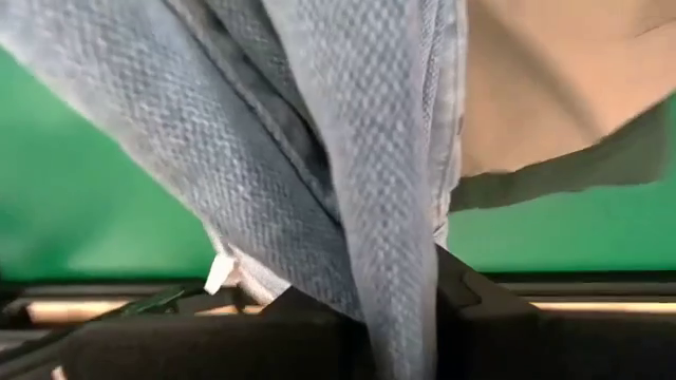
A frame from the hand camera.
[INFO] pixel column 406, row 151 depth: 2.5 inches
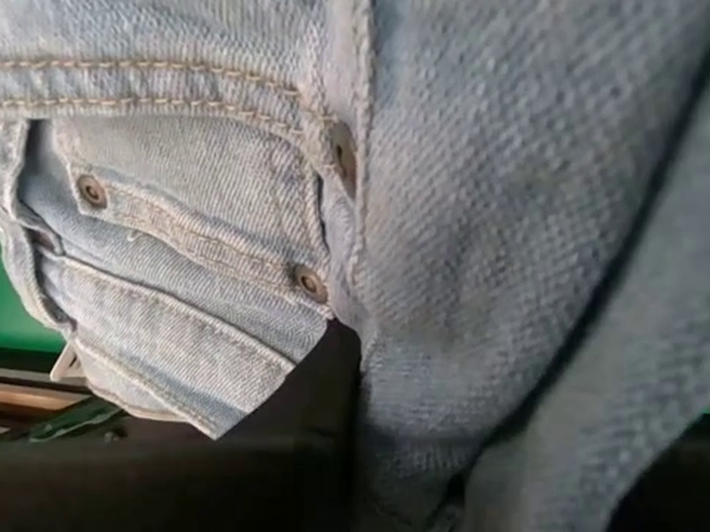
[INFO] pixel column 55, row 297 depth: 5.8 inches
